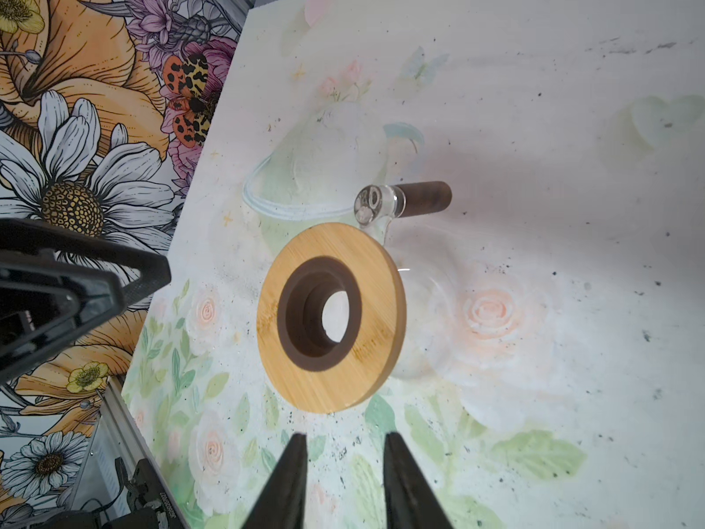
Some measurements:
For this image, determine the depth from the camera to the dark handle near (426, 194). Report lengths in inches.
~8.3 in
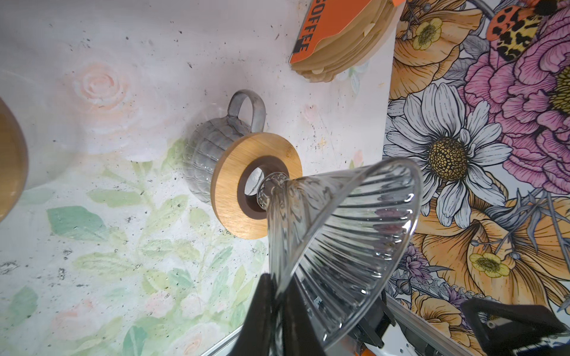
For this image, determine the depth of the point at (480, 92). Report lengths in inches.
~17.1 in
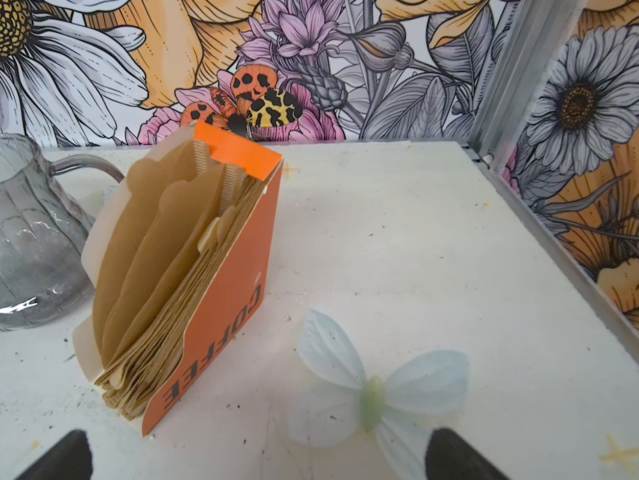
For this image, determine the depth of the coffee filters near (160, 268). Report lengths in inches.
~6.1 in
